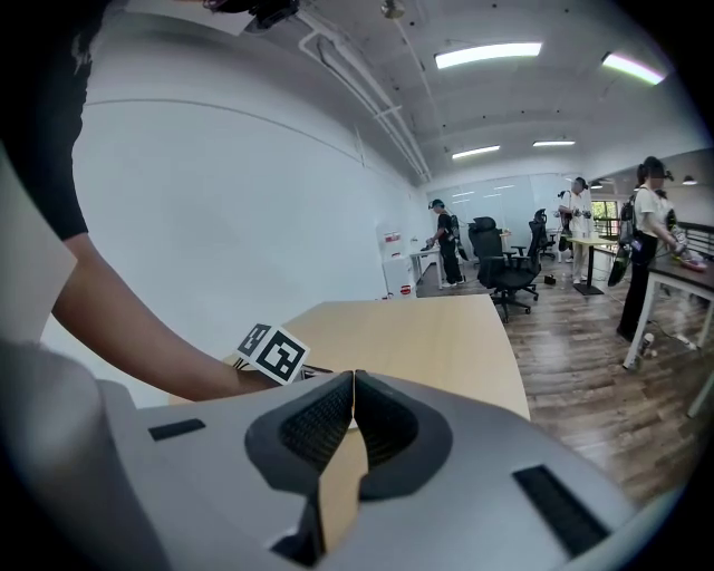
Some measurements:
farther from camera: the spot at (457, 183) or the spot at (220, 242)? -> Probably the spot at (457, 183).
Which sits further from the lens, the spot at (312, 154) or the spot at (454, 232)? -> the spot at (454, 232)
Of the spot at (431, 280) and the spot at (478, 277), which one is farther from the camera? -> The spot at (431, 280), it's more distant.
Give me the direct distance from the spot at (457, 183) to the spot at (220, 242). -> roughly 5.09m
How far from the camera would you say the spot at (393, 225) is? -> 1.85m, roughly.
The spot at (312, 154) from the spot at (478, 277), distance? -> Looks like 2.07m.
